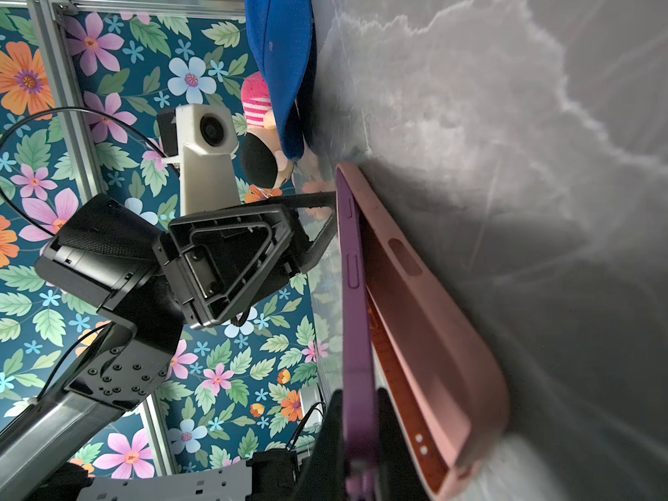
Relative to the camera, the soft pink phone case at <429, 342> is deeper than point <354, 445> by 2.0 centimeters.
The depth of point <493, 352> is 7.8 centimeters.
From the lens, point <31, 71> is about 55.6 centimeters away.
Ranking point <84, 435> and point <85, 332> by depth, the farther comes out as point <85, 332>.
In terms of distance to the camera, between point <87, 422> and point <585, 339> the larger belongs to point <87, 422>.
